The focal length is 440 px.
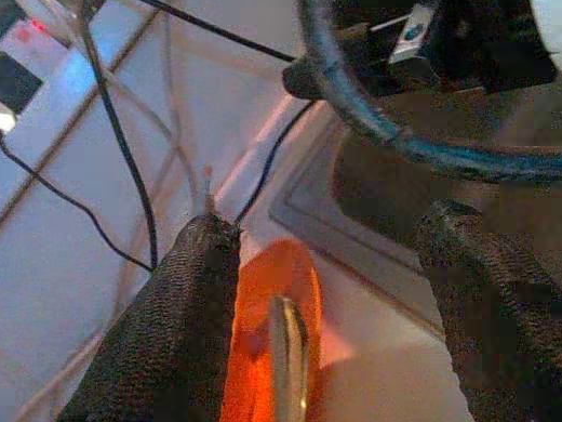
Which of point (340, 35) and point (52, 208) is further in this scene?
point (52, 208)

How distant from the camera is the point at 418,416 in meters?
0.191

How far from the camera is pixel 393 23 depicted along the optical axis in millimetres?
132

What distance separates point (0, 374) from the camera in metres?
0.451

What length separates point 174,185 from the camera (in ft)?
1.520

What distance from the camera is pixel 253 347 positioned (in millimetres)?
319

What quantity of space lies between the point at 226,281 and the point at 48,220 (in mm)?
401

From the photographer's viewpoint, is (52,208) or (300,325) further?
(52,208)

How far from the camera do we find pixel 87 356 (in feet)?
1.548

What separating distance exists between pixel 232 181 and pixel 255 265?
15.6cm

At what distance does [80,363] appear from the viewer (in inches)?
18.56

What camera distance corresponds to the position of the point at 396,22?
132 millimetres

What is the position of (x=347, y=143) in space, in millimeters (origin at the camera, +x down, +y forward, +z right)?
(-64, 417, 63)

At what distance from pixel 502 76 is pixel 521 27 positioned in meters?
0.018

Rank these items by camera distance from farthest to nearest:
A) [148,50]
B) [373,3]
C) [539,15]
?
[148,50], [373,3], [539,15]

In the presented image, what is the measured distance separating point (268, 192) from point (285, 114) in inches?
3.71

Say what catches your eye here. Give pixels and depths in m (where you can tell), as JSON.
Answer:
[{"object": "orange plate", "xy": [271, 350]}, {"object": "metal utensil", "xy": [289, 372], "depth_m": 0.232}]

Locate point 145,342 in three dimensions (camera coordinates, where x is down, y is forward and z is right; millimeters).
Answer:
(19, 64, -20)
